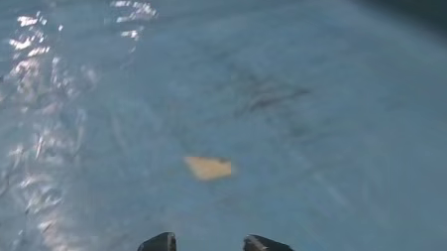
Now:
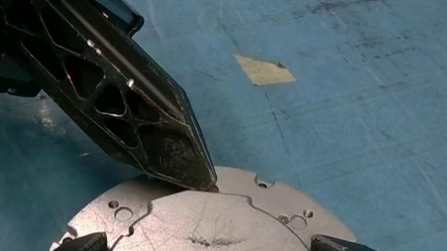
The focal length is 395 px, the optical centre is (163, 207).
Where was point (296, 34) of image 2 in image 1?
[236, 131]
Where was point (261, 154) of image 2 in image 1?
[207, 239]
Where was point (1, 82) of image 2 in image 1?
moved
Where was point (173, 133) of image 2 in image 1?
moved
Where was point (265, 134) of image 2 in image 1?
[210, 222]
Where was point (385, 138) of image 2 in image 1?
[312, 213]
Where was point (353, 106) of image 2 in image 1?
[284, 189]
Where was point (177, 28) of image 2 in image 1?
[138, 138]
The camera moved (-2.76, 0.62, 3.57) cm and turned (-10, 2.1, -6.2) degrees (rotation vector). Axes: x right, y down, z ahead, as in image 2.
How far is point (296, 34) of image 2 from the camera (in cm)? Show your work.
Same point in image 1: (236, 131)
Lens distortion: small
With the camera's turn undone = (236, 131) rotated by (10, -2.1, 6.2) degrees = (236, 65)
Parallax in x = 236 - 296 = -60 px
Pixels from centre = 236 - 163 = 73 px
Depth = (focal length * move right - pixels from centre * move ahead) / parallax = (395 * (-2.76) - 73 * 3.57) / (-60) = (-1090.2 - 260.61) / (-60) = -1350.81 / (-60) = 22.5 cm
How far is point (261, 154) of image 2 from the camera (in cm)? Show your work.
Same point in image 1: (207, 239)
Lens distortion: small
With the camera's turn undone = (207, 239) rotated by (10, -2.1, 6.2) degrees = (192, 174)
Parallax in x = 192 - 261 = -69 px
Pixels from centre = 192 - 163 = 29 px
Depth = (focal length * move right - pixels from centre * move ahead) / parallax = (395 * (-2.76) - 29 * 3.57) / (-69) = (-1090.2 - 103.53) / (-69) = -1193.73 / (-69) = 17.3 cm
